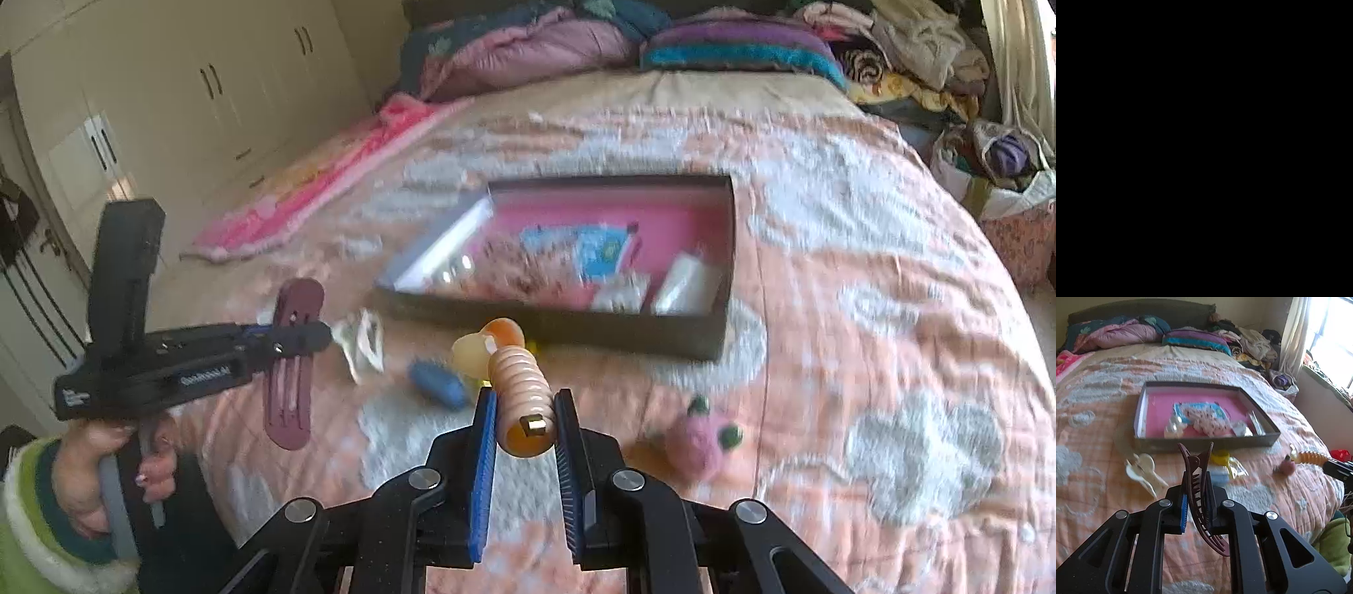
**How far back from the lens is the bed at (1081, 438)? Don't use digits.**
twenty centimetres

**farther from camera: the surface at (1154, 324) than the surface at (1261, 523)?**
yes

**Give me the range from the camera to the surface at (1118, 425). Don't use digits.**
twenty-five centimetres

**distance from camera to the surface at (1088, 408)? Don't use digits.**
twenty-six centimetres

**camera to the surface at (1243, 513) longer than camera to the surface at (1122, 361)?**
no

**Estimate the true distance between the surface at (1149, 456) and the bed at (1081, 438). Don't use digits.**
eighteen centimetres

